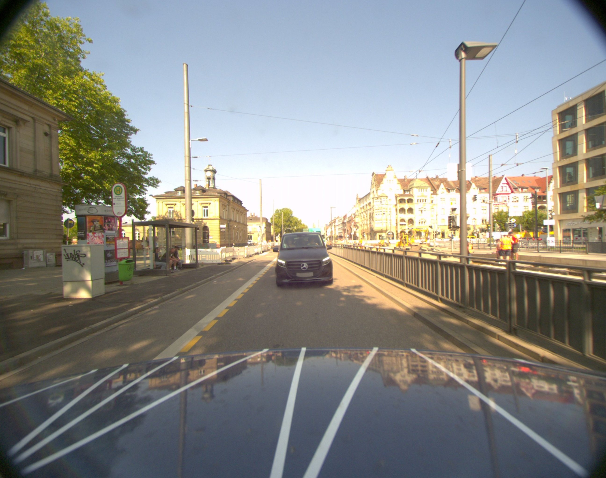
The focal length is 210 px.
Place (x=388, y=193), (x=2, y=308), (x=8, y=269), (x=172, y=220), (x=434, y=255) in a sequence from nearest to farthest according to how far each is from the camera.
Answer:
(x=2, y=308) → (x=8, y=269) → (x=434, y=255) → (x=172, y=220) → (x=388, y=193)

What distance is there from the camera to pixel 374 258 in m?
7.89

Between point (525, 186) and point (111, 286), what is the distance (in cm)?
10419

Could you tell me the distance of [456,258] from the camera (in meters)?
19.5

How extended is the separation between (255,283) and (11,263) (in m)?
13.6

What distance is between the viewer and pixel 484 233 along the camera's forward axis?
199ft

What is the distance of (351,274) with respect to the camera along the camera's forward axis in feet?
29.5

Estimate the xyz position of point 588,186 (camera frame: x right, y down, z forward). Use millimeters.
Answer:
(35311, -6829, 26406)

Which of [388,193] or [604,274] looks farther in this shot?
[388,193]

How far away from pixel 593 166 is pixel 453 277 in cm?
4092

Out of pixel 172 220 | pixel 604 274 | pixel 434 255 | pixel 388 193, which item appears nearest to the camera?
pixel 604 274

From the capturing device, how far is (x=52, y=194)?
1313 centimetres

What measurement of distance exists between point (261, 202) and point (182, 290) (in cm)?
3543

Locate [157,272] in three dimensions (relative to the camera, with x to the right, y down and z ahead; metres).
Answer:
(-6.93, 1.47, 10.06)

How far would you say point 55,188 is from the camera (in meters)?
13.3

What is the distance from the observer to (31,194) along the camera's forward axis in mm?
12180

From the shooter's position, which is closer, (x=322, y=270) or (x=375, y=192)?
(x=322, y=270)

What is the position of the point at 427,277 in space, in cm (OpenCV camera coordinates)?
(261, 76, 449)

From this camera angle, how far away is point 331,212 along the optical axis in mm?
21115

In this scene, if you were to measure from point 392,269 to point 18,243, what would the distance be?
743 inches

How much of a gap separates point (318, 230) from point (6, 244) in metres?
30.2

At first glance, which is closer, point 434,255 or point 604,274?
point 604,274

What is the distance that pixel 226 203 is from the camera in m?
44.5
